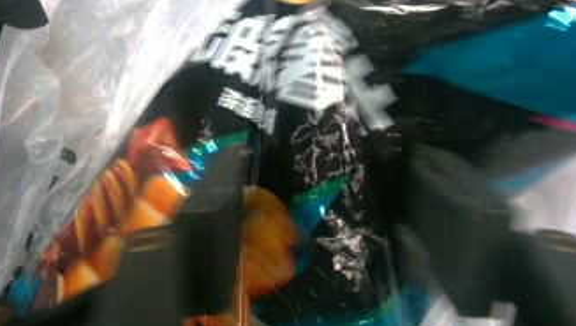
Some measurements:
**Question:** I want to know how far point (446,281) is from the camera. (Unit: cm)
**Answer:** 7.9 cm.

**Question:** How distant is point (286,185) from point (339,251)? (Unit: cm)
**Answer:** 1.9 cm.

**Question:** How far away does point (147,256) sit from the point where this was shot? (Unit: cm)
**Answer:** 6.6 cm.

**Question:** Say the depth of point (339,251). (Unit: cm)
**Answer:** 8.3 cm.

